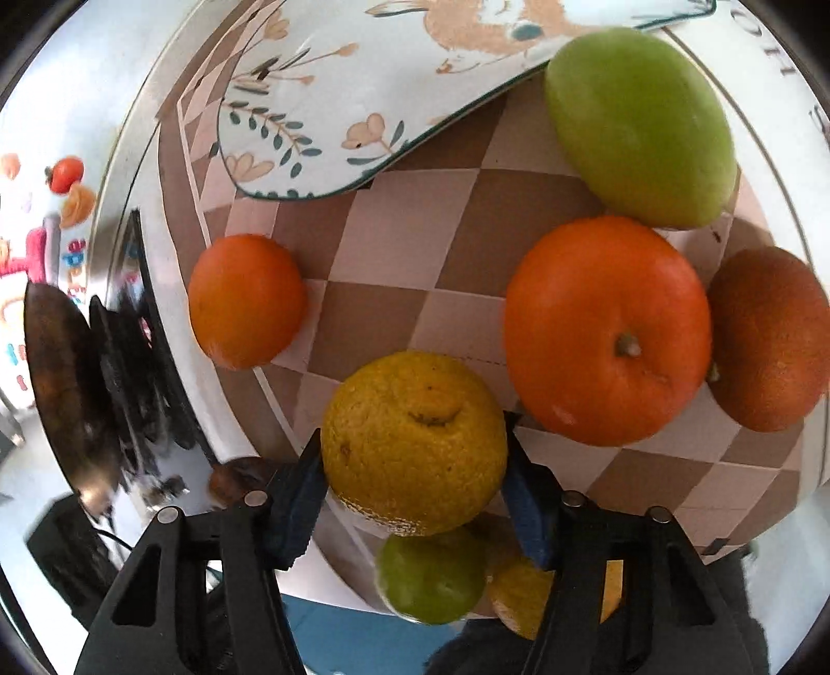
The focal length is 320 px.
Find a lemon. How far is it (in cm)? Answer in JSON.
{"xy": [413, 430], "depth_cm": 7.8}
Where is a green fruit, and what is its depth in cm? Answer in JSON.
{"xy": [430, 580], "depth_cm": 10.8}
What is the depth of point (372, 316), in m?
0.135
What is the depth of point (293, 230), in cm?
14.4
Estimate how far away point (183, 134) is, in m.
0.182
